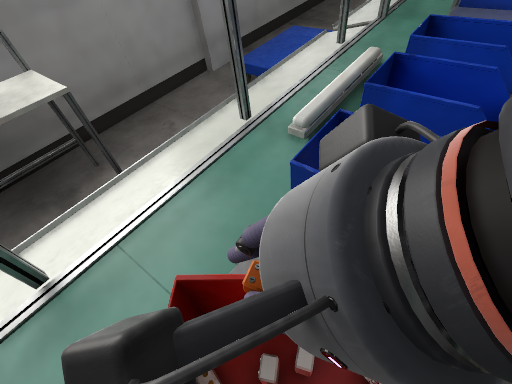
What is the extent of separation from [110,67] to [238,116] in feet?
7.921

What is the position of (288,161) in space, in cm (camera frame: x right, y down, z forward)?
(9.1, -8.5, 74.6)

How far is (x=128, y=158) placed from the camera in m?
2.553

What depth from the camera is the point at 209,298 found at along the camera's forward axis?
0.310 metres

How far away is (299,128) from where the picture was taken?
795mm

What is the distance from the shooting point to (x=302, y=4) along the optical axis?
477.4 cm

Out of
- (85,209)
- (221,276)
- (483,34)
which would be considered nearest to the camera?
(221,276)

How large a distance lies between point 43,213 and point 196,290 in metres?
2.526

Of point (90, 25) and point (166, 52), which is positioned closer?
point (90, 25)

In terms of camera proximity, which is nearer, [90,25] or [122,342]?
[122,342]

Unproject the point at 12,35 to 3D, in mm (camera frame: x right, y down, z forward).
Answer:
(-1895, -1218, 2076)

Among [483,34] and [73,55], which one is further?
[73,55]

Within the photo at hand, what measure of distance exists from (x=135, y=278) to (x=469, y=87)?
0.771 meters

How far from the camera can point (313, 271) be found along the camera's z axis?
7.7 cm

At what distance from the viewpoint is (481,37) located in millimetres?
648

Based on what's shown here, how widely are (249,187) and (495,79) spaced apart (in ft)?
1.760

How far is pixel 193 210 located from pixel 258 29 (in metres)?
4.346

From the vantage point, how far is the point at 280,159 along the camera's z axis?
2.477 ft

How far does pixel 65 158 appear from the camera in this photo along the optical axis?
8.730ft

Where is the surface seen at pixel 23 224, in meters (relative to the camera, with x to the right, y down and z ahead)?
(-1.853, 0.259, 2.126)

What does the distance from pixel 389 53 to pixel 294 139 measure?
2.267ft

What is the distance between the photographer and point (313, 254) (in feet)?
0.254

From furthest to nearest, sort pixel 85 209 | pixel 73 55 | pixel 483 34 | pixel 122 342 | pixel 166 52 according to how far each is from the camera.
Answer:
pixel 166 52
pixel 73 55
pixel 85 209
pixel 483 34
pixel 122 342
